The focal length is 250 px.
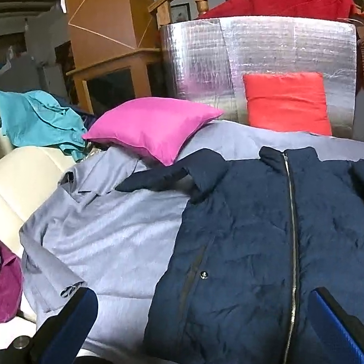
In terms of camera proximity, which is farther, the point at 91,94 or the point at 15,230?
the point at 91,94

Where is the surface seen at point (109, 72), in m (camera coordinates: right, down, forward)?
(-0.376, -0.565, 1.132)

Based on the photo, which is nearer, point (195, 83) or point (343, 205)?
point (343, 205)

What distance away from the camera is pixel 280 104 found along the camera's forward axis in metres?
1.051

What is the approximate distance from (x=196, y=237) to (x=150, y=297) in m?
0.146

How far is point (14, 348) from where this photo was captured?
0.055m

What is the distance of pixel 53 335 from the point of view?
0.215ft

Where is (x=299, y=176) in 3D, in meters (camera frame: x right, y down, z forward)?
(0.314, -0.023, 0.607)

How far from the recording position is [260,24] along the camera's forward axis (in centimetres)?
100.9

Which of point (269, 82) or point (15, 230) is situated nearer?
point (15, 230)

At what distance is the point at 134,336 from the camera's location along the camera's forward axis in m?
0.339

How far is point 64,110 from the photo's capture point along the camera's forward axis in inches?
38.81

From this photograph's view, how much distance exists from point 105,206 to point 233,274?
17.67 inches

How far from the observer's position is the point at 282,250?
1.314 feet

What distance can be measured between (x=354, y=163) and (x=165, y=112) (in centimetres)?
62.8

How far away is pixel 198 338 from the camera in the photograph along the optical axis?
12.47 inches

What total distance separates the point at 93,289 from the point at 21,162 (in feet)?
1.762
